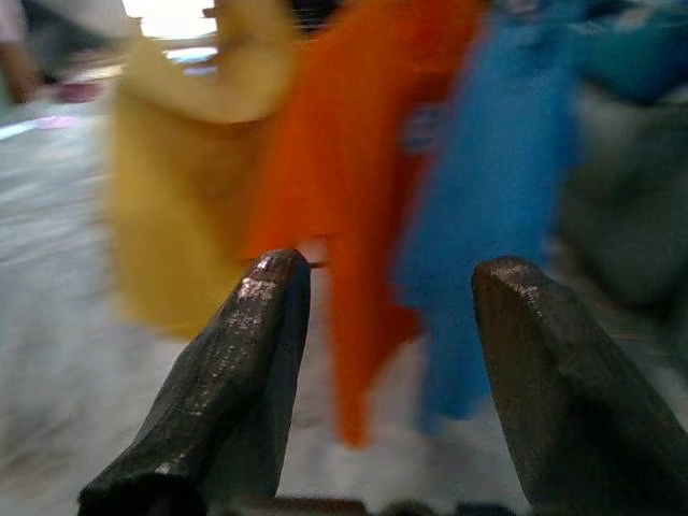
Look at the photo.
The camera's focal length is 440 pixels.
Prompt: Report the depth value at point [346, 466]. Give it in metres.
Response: 0.819 metres

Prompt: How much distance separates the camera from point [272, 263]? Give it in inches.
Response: 3.4 inches

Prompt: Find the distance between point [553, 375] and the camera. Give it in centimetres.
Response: 6.4 centimetres

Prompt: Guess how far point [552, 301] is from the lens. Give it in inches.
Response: 2.8 inches

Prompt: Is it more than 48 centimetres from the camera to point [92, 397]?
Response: yes

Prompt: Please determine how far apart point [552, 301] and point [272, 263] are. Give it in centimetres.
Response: 5.1 centimetres

